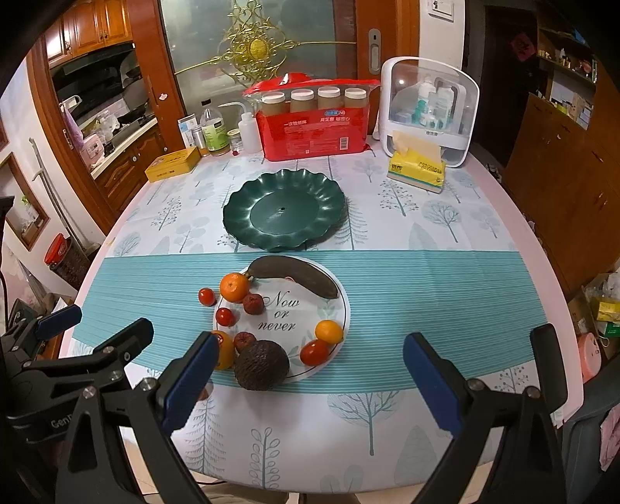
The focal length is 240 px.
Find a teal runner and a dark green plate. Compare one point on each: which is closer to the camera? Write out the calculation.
Teal runner: at (474, 303), depth ≈ 31.6 cm
Dark green plate: at (285, 209), depth ≈ 46.4 cm
Depths: 31.6 < 46.4
Answer: teal runner
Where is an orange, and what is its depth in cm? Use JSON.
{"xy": [235, 284], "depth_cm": 32.9}
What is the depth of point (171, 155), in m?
0.644
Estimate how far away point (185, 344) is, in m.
0.313
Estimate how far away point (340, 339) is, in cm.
29.1
